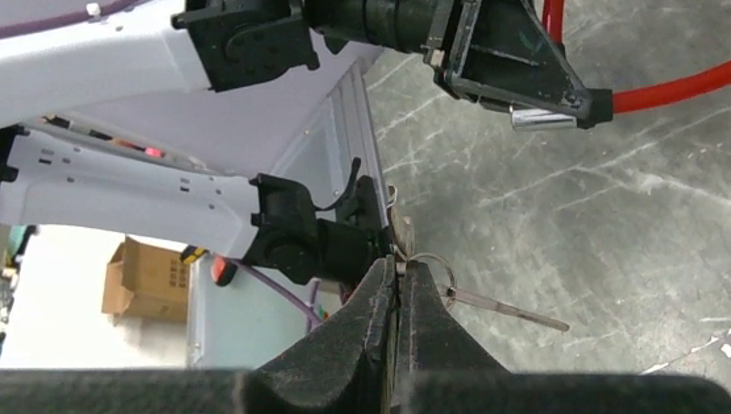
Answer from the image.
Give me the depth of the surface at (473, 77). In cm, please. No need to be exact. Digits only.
34

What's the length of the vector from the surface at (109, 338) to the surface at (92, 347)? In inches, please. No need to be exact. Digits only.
3

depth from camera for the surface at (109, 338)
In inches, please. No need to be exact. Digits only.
114

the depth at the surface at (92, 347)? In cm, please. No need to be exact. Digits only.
283

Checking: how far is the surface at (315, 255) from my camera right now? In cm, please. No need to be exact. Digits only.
56

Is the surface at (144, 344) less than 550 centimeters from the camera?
yes

